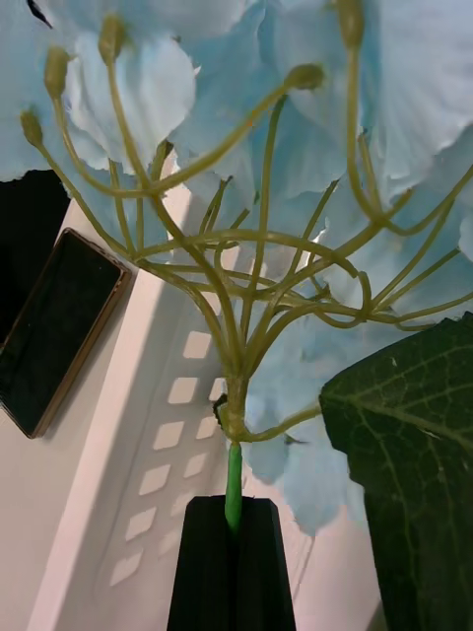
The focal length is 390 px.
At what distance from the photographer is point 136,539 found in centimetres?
20.5

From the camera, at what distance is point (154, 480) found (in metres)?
0.205

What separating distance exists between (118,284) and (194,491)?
0.532 ft

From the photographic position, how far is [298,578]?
230mm

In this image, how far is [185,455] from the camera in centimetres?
22.4

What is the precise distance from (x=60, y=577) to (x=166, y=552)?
7.5cm

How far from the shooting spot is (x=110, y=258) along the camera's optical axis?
308 millimetres

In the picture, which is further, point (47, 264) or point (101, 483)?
point (47, 264)

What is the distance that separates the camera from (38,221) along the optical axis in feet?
1.199

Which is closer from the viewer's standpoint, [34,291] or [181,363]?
[181,363]

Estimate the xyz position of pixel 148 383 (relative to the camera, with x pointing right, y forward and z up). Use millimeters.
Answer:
(-40, 180, -31)

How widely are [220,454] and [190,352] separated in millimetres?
94

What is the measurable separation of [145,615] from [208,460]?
0.097 m

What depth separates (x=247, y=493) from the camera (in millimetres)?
248

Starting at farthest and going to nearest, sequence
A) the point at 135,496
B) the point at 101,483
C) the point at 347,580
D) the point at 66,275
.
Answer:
the point at 66,275 → the point at 347,580 → the point at 135,496 → the point at 101,483

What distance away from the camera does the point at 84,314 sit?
31.2cm

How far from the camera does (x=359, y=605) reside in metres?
0.216

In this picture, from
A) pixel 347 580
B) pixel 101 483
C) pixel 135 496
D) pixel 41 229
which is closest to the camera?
pixel 101 483

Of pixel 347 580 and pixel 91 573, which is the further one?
pixel 347 580

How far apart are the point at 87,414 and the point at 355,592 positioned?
0.228 metres

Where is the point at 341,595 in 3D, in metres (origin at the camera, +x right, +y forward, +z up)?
(0.062, 0.220, -0.162)

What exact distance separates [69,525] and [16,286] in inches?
10.26

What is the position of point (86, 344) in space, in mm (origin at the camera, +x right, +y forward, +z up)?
(-120, 312, -23)
